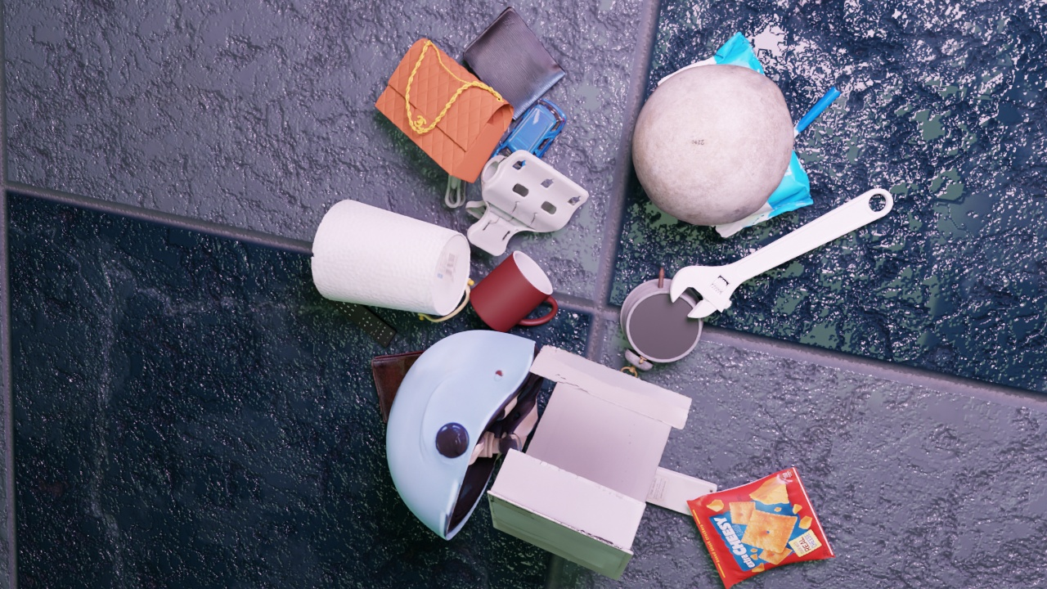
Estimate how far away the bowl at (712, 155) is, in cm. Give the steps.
Edges: (632, 144), (794, 144)
Real size ~ 17.4 cm
Size in the image = 794 - 632 = 162 px
Focal length ~ 750 px
Distance = focal length * real size / size in the image = 750 * 17.4 / 162 = 80.6 cm
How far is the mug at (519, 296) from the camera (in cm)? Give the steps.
Edges: (486, 324), (544, 272)
Real size ~ 10.3 cm
Size in the image = sqrt((544 - 486)**2 + (324 - 272)**2) = 78 px
Distance = focal length * real size / size in the image = 750 * 10.3 / 78 = 99.0 cm
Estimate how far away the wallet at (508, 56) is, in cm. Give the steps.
Edges: (484, 30), (541, 96)
Real size ~ 10.9 cm
Size in the image = sqrt((541 - 484)**2 + (96 - 30)**2) = 87 px
Distance = focal length * real size / size in the image = 750 * 10.9 / 87 = 94.0 cm
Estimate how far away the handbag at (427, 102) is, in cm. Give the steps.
Edges: (393, 71), (493, 150)
Real size ~ 15.8 cm
Size in the image = sqrt((493 - 393)**2 + (150 - 71)**2) = 127 px
Distance = focal length * real size / size in the image = 750 * 15.8 / 127 = 93.3 cm
